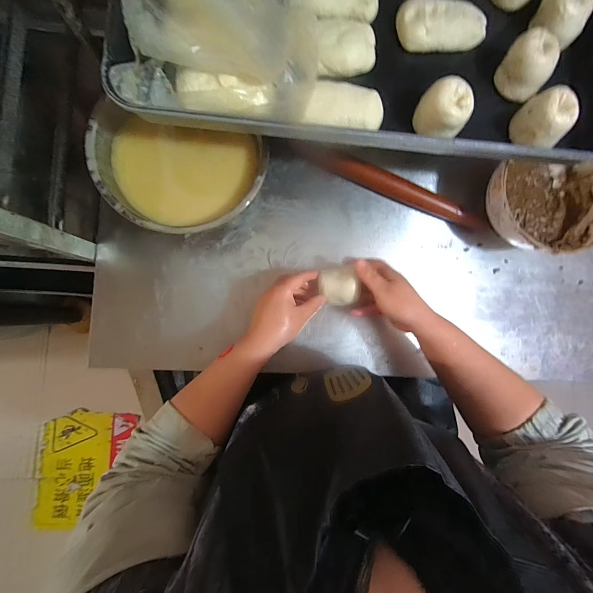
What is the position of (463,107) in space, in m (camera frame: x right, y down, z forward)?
(0.188, -0.212, 0.323)

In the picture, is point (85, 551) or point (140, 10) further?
point (140, 10)

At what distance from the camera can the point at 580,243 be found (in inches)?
16.29

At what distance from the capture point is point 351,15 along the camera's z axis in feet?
1.165

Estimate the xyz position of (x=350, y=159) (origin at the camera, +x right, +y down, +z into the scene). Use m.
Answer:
(0.086, -0.220, 0.463)

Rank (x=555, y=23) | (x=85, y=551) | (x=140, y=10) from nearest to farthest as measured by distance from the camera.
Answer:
(x=85, y=551), (x=140, y=10), (x=555, y=23)

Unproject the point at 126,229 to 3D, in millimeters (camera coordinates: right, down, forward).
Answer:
(-259, -101, 438)

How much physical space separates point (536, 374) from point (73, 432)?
1560mm

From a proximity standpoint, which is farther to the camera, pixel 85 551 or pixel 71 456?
pixel 71 456

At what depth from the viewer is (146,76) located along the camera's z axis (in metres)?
0.332

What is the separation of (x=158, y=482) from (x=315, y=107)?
42.1 cm

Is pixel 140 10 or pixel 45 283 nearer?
pixel 140 10

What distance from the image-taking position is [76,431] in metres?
1.199

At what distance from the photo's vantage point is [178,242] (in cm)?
44.1

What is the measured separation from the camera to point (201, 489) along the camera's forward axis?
11.96 inches

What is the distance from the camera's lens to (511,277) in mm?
483

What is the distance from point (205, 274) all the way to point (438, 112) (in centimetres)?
36.5

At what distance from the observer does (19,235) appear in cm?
30.3

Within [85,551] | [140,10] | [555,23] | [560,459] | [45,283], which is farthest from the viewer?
[45,283]

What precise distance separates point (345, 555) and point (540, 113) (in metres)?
0.482

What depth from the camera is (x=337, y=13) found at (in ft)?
1.167

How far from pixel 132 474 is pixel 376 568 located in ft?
0.762

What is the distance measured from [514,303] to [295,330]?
1.259 feet
